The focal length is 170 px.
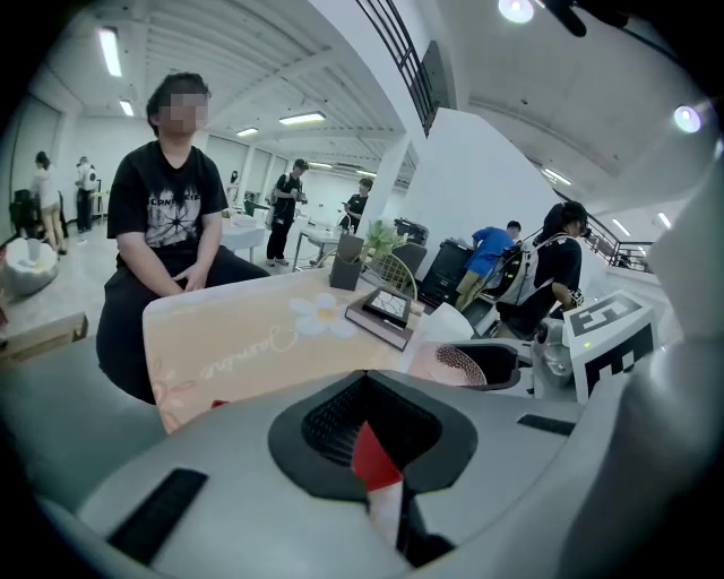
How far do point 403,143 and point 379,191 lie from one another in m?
0.882

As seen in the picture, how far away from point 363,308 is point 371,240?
274 mm

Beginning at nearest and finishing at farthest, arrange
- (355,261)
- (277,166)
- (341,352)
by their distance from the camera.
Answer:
(341,352), (355,261), (277,166)

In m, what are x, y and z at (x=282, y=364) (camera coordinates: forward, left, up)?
(0.230, 0.122, -0.115)

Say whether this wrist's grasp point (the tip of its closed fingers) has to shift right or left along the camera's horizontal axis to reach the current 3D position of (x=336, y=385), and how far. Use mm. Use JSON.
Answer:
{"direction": "left", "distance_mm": 22}

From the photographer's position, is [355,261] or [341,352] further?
[355,261]

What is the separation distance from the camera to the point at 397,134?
2088mm

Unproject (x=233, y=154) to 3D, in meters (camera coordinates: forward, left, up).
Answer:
(3.297, 3.595, 3.738)

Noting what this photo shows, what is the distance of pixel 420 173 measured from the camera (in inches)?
105.67

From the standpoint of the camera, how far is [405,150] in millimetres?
2209

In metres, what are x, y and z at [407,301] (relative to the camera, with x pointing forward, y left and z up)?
(0.492, -0.131, -0.038)

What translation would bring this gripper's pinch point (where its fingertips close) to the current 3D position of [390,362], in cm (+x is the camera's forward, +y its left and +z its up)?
(20.1, -4.5, -8.9)

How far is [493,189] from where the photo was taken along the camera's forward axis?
7.259 feet

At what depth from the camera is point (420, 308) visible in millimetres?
506

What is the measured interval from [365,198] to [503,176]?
244.9cm

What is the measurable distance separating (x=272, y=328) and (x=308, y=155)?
19.707ft

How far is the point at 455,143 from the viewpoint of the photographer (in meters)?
2.285

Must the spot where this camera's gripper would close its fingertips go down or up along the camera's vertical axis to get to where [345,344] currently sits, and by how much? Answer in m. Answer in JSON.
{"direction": "down", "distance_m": 0.054}

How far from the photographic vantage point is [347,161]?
14.044 feet

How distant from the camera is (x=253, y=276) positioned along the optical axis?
619 mm

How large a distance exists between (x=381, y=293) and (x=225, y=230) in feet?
5.387

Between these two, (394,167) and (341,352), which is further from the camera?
(394,167)

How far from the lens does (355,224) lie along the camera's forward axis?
2744mm

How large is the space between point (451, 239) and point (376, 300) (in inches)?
92.92

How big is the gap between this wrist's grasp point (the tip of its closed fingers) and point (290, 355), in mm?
197

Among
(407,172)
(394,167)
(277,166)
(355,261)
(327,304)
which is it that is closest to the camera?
(327,304)
